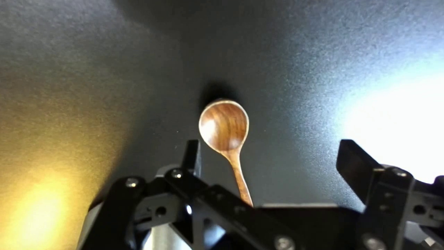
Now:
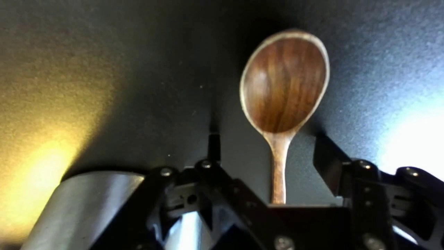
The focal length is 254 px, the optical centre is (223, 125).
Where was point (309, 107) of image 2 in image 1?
[243, 132]
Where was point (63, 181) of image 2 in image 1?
[89, 211]
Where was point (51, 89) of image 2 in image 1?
[82, 149]
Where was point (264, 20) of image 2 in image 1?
[205, 92]
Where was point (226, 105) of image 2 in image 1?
[195, 139]
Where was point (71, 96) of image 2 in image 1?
[95, 151]
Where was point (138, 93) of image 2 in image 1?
[138, 142]
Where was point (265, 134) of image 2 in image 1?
[222, 152]
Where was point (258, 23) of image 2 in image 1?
[202, 94]
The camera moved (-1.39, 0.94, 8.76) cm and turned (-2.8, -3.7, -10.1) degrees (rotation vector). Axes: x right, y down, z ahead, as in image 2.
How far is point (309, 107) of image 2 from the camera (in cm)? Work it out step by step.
Match in image 1: (243, 132)
Lens distortion: small
Without the rotation = (243, 132) rotated by (2.8, 3.7, 10.1) degrees = (259, 125)
Parallax in x = 259 − 309 = -50 px
Pixels from centre = 259 − 223 = 36 px
Depth = (focal length × move right − pixels from centre × move ahead) ÷ parallax = (254 × (-1.39) − 36 × 8.76) ÷ (-50) = (-353.06 − 315.36) ÷ (-50) = -668.42 ÷ (-50) = 13.4 cm
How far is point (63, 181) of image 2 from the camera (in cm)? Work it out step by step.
Match in image 1: (89, 211)
Lens distortion: small
Without the rotation = (89, 211) rotated by (2.8, 3.7, 10.1) degrees = (100, 173)
Parallax in x = 100 − 63 = 37 px
Pixels from centre = 100 − 223 = -123 px
Depth = (focal length × move right − pixels from centre × move ahead) ÷ parallax = (254 × (-1.39) − (-123) × 8.76) ÷ 37 = (-353.06 − (-1077.48)) ÷ 37 = 724.42 ÷ 37 = 19.6 cm
